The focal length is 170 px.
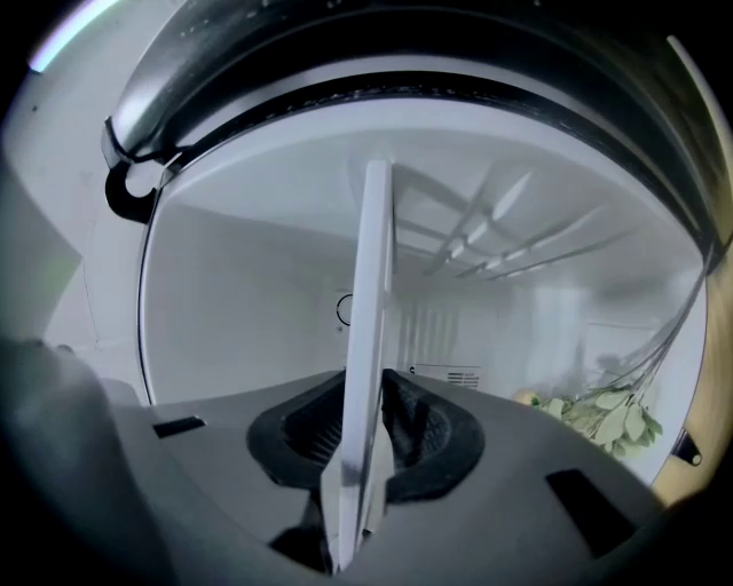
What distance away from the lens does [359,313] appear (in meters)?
0.063

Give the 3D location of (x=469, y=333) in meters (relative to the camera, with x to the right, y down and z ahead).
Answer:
(0.130, 0.057, 0.197)

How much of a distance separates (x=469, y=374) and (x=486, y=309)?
89mm

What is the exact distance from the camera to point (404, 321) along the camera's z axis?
21.0 centimetres

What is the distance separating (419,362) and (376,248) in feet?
0.619

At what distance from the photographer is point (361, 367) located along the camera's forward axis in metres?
0.061

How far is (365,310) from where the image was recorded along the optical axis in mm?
63

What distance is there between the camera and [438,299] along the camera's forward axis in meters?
0.205

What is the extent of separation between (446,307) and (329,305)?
15.4cm

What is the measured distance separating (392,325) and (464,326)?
92mm

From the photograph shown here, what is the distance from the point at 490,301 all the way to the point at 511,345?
69 mm

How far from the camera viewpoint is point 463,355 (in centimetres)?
19.7

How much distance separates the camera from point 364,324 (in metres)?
0.062

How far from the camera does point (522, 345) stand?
0.602 feet

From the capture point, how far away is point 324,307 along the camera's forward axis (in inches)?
9.25

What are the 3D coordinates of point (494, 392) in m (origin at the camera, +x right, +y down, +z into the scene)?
(0.176, 0.143, 0.185)

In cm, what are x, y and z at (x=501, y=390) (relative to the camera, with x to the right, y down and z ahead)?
(18.7, 14.2, 18.3)
